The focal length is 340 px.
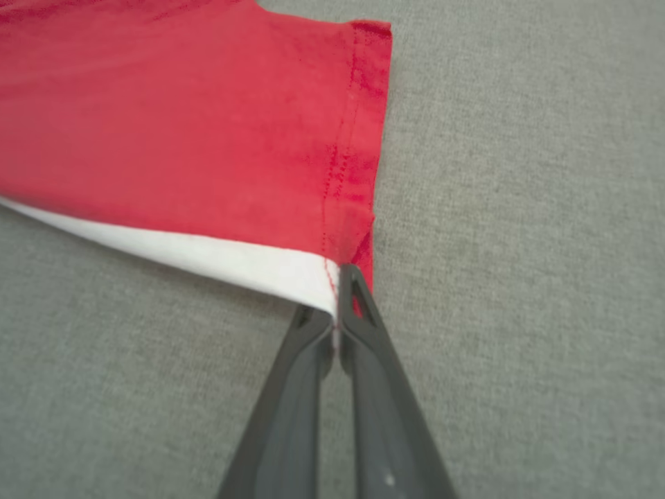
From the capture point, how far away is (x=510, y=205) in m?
0.14

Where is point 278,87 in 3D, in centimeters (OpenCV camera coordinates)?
(-2.5, -7.3, 15.4)

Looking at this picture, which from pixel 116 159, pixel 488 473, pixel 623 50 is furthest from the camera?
pixel 623 50

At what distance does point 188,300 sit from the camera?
0.397 ft

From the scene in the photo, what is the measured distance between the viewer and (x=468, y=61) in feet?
0.58

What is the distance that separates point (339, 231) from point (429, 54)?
0.12 m

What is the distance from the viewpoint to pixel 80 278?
125mm

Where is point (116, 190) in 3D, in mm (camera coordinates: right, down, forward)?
(-86, -23, 133)

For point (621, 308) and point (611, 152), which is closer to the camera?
point (621, 308)

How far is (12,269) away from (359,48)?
178 millimetres

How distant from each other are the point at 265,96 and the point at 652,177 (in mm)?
168

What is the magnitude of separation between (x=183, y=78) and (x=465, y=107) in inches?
5.16

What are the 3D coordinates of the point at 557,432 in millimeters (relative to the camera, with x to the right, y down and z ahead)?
(67, 55, 103)

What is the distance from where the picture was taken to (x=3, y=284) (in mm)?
126

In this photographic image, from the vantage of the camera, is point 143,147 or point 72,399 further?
point 143,147

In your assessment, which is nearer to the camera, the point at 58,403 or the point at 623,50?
the point at 58,403

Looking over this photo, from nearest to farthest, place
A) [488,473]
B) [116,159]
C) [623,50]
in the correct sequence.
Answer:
[488,473]
[116,159]
[623,50]

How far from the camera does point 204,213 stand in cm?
12.9

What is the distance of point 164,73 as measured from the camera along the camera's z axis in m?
0.16

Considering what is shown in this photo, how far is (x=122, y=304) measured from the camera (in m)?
0.12

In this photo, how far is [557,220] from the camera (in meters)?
0.13

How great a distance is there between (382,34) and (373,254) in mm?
118

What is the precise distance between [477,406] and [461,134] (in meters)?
0.11
